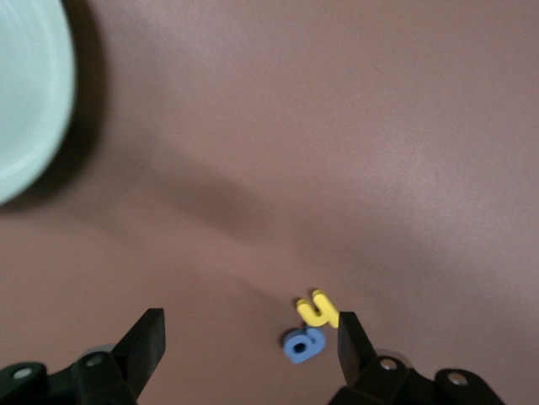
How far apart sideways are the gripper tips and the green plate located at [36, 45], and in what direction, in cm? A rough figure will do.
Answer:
left 13 centimetres
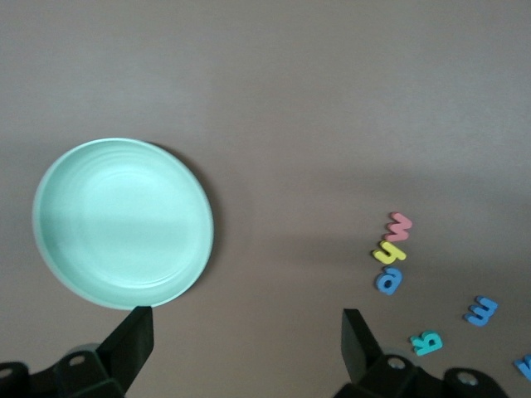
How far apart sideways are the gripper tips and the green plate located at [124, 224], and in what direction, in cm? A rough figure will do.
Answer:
left 16 centimetres
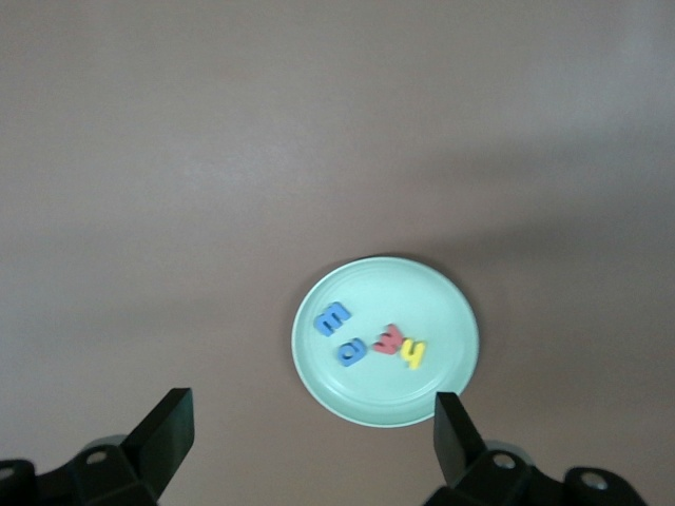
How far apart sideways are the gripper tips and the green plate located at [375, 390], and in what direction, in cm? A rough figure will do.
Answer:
right 5 centimetres
